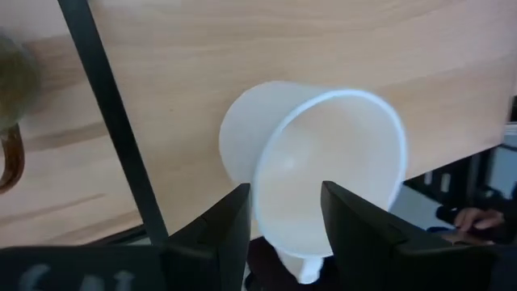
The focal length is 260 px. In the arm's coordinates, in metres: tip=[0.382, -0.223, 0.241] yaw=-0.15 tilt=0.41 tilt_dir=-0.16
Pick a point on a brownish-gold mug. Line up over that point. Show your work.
Brownish-gold mug: pixel (20, 81)
Spot straight below the gripper: (223, 132)
Gap right in the image: about -0.140 m
Gap up in the image: about 0.035 m
Image right, in the arm's axes = (cos(yaw), sin(yaw)) = (cos(-0.15), sin(-0.15)) = (0.989, -0.149)
Image up, in the arm's axes = (-sin(yaw), cos(yaw)) = (0.149, 0.989)
Move = gap right * image right + gap up * image up = -0.140 * (0.989, -0.149) + 0.035 * (0.149, 0.989) = (-0.133, 0.055) m
Target = tip + move = (0.382, -0.223) + (-0.133, 0.055) = (0.249, -0.168) m
Distance to move = sqrt((-0.133)^2 + 0.055^2) = 0.144 m
Lined up before moving (within 0.02 m)? 0.144 >= 0.02, so no
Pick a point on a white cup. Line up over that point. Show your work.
White cup: pixel (350, 126)
Spot straight below the gripper: (223, 132)
Gap right in the image: about 0.066 m
Gap up in the image: about 0.012 m
Image right, in the arm's axes = (cos(yaw), sin(yaw)) = (cos(-0.15), sin(-0.15)) = (0.989, -0.149)
Image up, in the arm's axes = (-sin(yaw), cos(yaw)) = (0.149, 0.989)
Move = gap right * image right + gap up * image up = 0.066 * (0.989, -0.149) + 0.012 * (0.149, 0.989) = (0.067, 0.002) m
Target = tip + move = (0.382, -0.223) + (0.067, 0.002) = (0.449, -0.221) m
Distance to move = sqrt(0.067^2 + 0.002^2) = 0.067 m
Lined up before moving (within 0.02 m)? 0.067 >= 0.02, so no
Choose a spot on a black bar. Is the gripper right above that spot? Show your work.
Black bar: pixel (77, 15)
Spot straight below the gripper: (223, 132)
Gap right in the image: about -0.074 m
Gap up in the image: about 0.074 m
Image right, in the arm's axes = (cos(yaw), sin(yaw)) = (cos(-0.15), sin(-0.15)) = (0.989, -0.149)
Image up, in the arm's axes = (-sin(yaw), cos(yaw)) = (0.149, 0.989)
Move = gap right * image right + gap up * image up = -0.074 * (0.989, -0.149) + 0.074 * (0.149, 0.989) = (-0.062, 0.084) m
Target = tip + move = (0.382, -0.223) + (-0.062, 0.084) = (0.320, -0.139) m
Distance to move = sqrt((-0.062)^2 + 0.084^2) = 0.104 m
Lined up (within 0.02 m)? 0.104 >= 0.02, so no
